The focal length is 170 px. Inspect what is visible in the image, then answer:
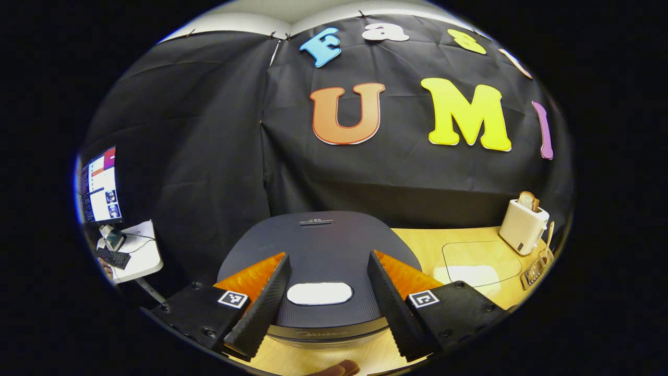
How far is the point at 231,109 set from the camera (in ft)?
1.895

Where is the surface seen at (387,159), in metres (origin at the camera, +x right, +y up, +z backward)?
(0.181, 0.119, -0.524)

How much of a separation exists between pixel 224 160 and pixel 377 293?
2.487ft

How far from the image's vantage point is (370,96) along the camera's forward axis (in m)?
0.511

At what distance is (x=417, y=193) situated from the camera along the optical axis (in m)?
0.503

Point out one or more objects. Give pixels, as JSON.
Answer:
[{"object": "white button", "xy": [319, 293]}, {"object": "monitor", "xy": [99, 185]}, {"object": "dark rice cooker", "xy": [318, 241]}, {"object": "keyboard", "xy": [118, 260]}]

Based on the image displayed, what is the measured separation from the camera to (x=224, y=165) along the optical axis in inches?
23.86

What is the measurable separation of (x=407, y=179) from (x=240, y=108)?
2.625ft

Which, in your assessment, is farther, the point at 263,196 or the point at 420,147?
the point at 263,196

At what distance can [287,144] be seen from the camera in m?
0.649

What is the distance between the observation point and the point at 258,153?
695mm

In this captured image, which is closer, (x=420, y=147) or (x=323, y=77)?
(x=420, y=147)

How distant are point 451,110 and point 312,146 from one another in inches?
21.13

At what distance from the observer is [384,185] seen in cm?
54.0

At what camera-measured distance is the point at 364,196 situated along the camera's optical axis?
58.4 centimetres

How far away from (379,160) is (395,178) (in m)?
0.088

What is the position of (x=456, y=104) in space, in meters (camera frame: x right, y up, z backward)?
(0.414, 0.328, -0.363)

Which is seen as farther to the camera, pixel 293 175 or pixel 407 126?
pixel 293 175
